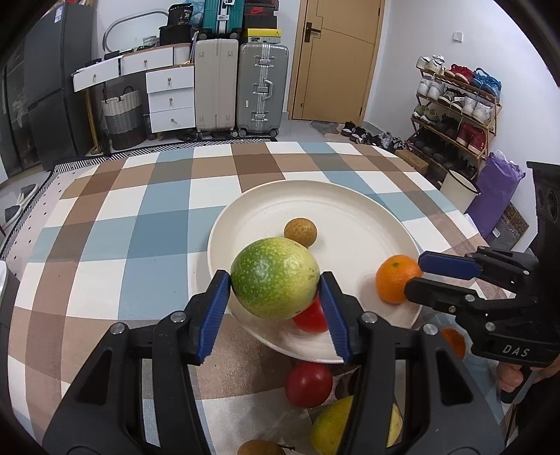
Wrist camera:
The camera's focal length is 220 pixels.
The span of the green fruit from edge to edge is 0.051 metres.
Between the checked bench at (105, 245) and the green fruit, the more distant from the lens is the checked bench.
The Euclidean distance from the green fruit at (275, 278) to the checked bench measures 0.231 metres.
